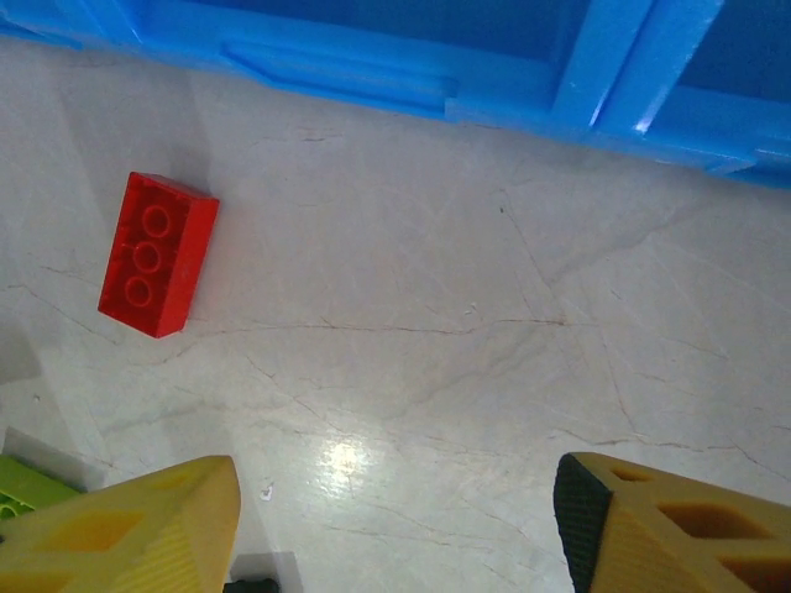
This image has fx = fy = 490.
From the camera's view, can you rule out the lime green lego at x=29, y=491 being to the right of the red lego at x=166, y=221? yes
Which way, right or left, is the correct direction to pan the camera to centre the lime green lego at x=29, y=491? left
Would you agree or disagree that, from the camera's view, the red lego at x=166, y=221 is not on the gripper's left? disagree
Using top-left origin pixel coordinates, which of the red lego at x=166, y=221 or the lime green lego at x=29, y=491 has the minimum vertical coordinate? the red lego
